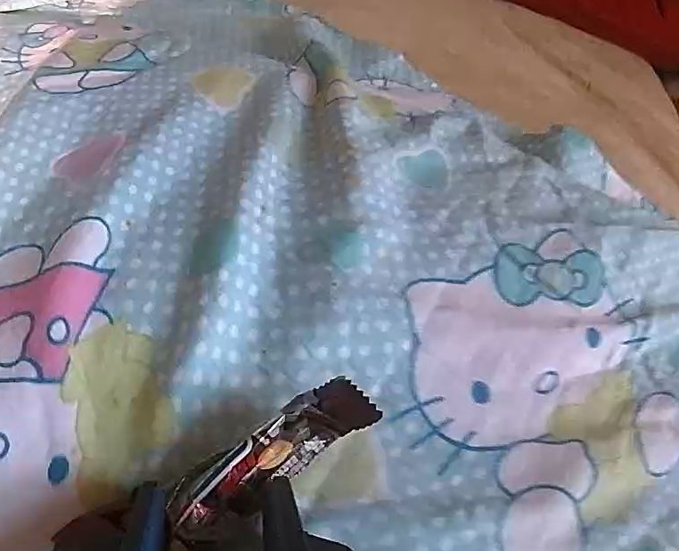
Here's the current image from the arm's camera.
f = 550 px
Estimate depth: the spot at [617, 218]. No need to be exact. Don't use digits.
Two hundred twenty-four millimetres
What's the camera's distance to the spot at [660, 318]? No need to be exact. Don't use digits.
One hundred ninety-two millimetres
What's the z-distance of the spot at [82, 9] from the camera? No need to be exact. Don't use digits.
Three hundred nine millimetres
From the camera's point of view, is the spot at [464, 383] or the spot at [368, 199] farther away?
The spot at [368, 199]
